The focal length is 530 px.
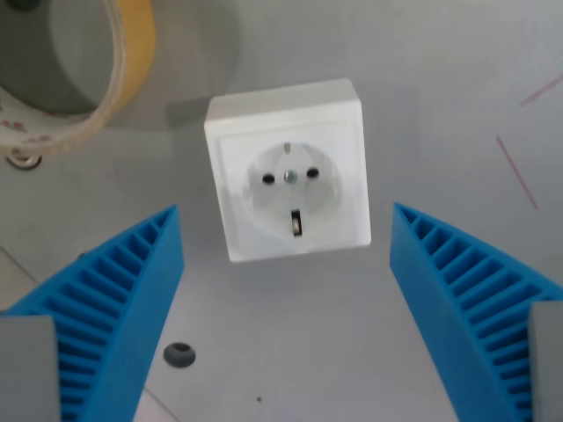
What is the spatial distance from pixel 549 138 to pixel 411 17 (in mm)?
90

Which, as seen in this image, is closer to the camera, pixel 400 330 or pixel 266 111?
pixel 266 111

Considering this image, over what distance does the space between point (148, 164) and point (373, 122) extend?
110mm

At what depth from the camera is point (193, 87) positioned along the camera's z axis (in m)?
0.24

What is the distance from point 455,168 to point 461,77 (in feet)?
0.14

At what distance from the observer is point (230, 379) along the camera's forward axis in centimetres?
31.1

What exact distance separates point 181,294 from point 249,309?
0.04 m

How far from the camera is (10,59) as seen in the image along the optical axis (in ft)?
0.78

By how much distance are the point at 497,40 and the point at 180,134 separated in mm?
149

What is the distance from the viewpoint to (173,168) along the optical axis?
259mm

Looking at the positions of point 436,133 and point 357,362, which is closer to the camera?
point 436,133

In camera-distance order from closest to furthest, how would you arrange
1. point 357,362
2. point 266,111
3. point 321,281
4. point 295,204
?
point 266,111, point 295,204, point 321,281, point 357,362

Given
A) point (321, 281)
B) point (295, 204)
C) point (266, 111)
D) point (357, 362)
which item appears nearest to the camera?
point (266, 111)

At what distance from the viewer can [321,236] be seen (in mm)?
221

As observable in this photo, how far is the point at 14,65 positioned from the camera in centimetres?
23.8

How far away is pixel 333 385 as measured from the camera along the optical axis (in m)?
0.31

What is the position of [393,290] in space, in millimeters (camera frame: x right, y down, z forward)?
(59, 40, 287)

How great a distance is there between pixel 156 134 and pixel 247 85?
49 mm

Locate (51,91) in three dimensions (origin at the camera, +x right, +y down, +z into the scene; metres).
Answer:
(-0.105, -0.056, 0.243)

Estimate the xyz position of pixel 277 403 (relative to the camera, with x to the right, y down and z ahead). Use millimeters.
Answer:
(-4, 111, 318)

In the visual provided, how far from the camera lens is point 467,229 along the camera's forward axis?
10.79 inches

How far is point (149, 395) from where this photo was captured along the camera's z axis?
0.32m
